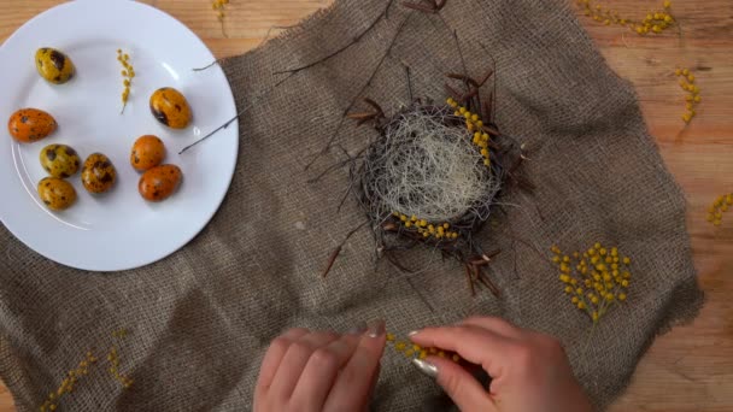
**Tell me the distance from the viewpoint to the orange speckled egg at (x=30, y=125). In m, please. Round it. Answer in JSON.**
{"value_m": 0.69}

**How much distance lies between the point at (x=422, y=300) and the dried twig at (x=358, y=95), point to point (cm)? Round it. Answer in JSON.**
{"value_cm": 16}

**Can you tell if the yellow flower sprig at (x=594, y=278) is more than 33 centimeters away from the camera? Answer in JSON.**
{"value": true}

